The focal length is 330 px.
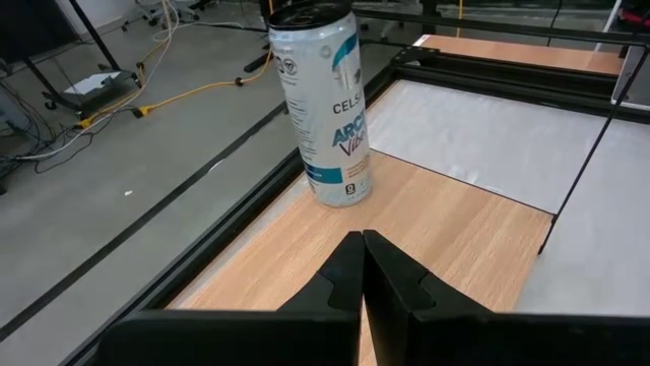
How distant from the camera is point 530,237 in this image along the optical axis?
0.802 ft

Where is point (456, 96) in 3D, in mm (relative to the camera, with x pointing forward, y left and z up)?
(464, -182, 128)

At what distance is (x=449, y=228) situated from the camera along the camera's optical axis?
262mm

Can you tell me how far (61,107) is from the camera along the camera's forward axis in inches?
107.70

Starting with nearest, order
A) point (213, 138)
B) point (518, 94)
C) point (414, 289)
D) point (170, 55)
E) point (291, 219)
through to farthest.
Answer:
point (414, 289)
point (291, 219)
point (518, 94)
point (213, 138)
point (170, 55)

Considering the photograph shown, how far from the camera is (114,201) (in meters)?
1.778

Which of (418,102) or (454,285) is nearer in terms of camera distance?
(454,285)

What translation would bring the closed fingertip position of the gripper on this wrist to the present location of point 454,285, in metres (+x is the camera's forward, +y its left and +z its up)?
(0.119, -0.078, -0.050)

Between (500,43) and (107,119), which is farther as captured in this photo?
(107,119)

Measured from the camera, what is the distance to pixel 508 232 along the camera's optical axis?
0.250 metres

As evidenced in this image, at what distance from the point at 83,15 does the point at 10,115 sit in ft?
3.238

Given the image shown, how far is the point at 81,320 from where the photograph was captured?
4.233 feet

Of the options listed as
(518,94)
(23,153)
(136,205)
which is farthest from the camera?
(23,153)

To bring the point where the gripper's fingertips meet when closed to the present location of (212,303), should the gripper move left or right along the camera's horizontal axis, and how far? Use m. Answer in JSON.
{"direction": "left", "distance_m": 0.098}

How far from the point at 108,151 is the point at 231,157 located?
3.085ft

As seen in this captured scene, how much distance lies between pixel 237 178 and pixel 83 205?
0.886 meters

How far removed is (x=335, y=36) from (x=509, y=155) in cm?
27.0

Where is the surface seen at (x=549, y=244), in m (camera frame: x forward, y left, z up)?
(0.286, -0.195, -0.051)

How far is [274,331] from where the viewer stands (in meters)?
0.035

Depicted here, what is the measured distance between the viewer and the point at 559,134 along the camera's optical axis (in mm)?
378

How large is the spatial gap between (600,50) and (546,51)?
67mm

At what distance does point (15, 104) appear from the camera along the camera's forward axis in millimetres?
2318

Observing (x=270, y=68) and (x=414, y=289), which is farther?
(x=270, y=68)

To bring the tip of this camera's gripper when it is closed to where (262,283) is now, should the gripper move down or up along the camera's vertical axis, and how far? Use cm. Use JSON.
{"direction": "down", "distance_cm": 5.6}

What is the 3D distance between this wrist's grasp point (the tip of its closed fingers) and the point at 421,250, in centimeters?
15.8

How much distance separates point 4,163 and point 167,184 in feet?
4.391

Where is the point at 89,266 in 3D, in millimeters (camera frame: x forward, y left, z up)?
(1485, 1087, -367)
